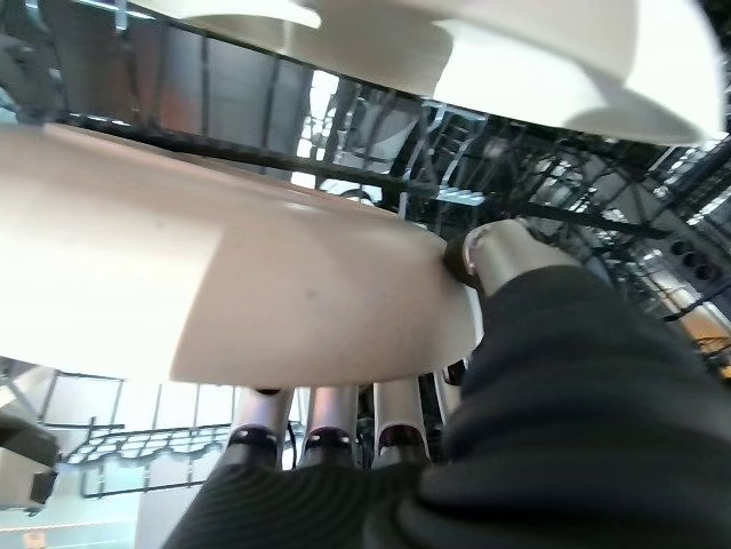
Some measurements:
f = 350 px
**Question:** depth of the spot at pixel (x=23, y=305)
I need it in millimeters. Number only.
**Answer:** 65

